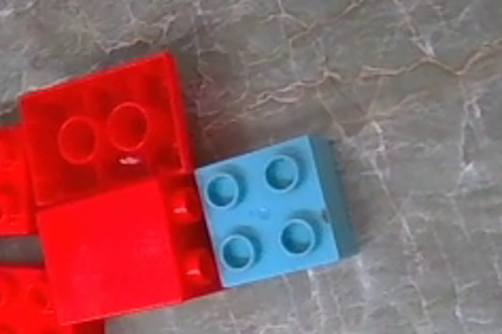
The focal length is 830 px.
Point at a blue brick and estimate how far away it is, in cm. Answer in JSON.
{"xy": [275, 205], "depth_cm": 20.7}
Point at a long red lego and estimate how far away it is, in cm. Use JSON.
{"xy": [128, 252], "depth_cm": 21.2}
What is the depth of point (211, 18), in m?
0.232
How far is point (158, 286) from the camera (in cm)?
20.9
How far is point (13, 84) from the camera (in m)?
0.262
